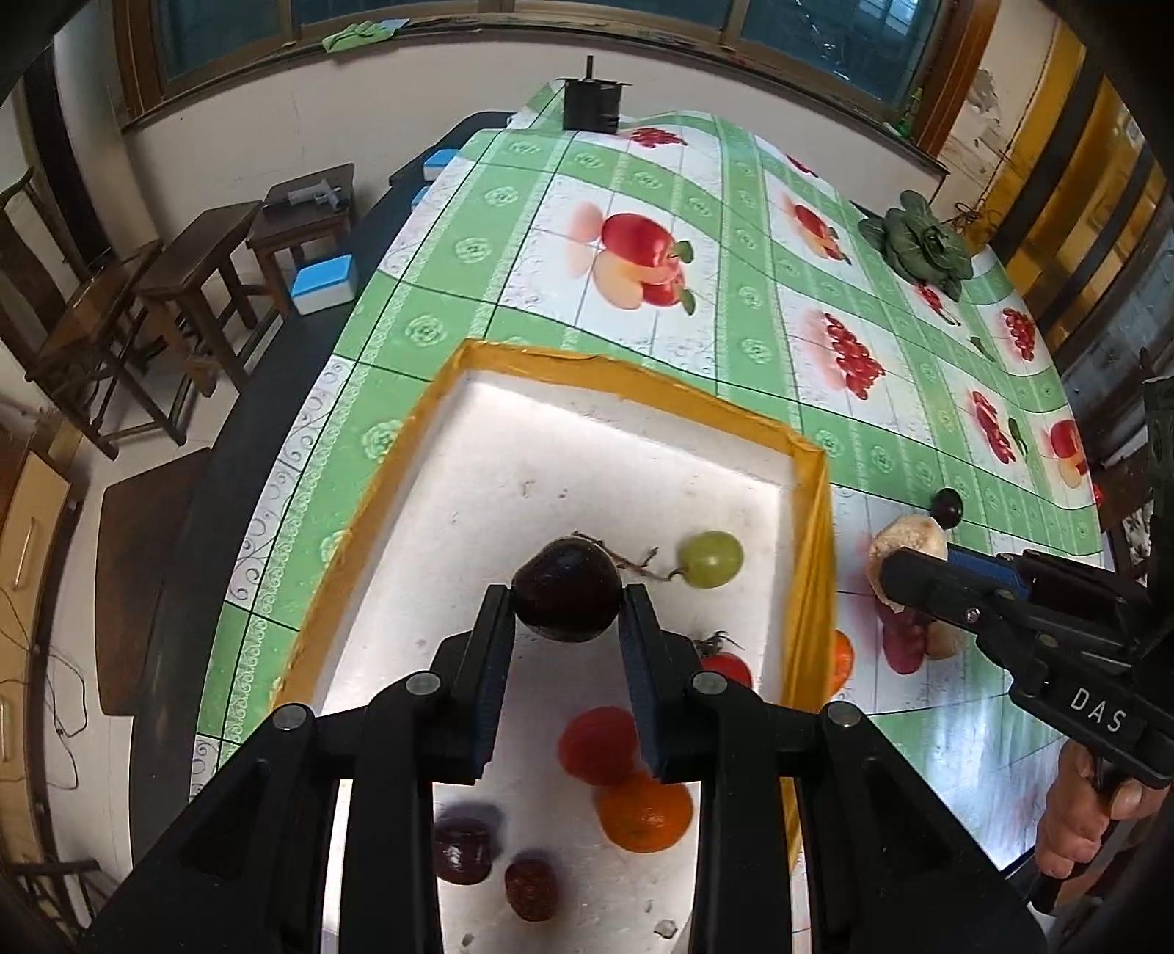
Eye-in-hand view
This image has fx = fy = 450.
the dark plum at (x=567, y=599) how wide 2.9cm
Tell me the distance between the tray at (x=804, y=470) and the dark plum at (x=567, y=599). 15.4cm
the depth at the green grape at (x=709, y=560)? 18.5cm
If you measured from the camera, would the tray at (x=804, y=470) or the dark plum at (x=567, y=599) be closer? the dark plum
